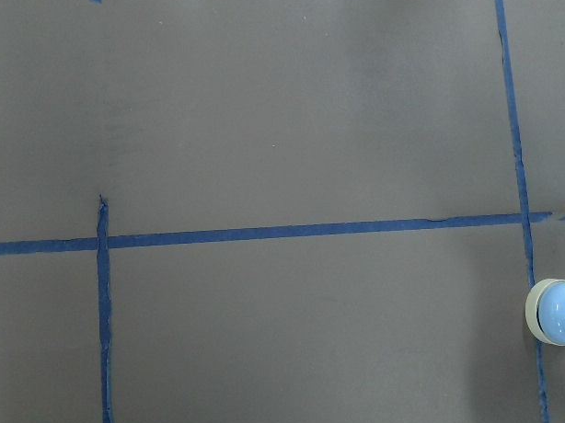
[request] Compute the depth of the spot at pixel column 452, row 31 in camera coordinates. I need it in centimeters. No need to be exact. Digits only.
[reply] 44
[request] Under 20cm from the camera, the spot at pixel column 94, row 397? Answer yes or no.
[reply] no
[request] How far from the spot at pixel column 167, row 382 is the spot at pixel column 94, row 397? I need it in centimeters. No need to be exact. Digits only.
[reply] 6
[request] Compute the norm of the vector from the spot at pixel column 452, row 31 to the spot at pixel column 120, row 287. I need it in centimeters. No need to be exact. Digits only.
[reply] 40
